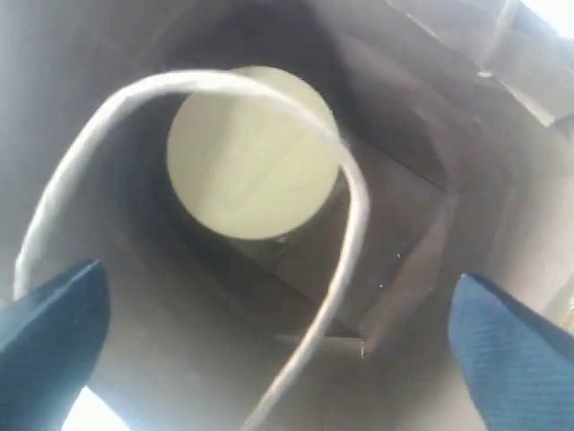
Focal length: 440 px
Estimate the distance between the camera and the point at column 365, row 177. around 15 inches
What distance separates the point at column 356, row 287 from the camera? around 14 inches
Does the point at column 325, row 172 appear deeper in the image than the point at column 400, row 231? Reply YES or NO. NO
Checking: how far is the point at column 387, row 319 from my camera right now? around 13 inches
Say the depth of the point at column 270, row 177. around 9 inches
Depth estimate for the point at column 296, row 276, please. around 14 inches
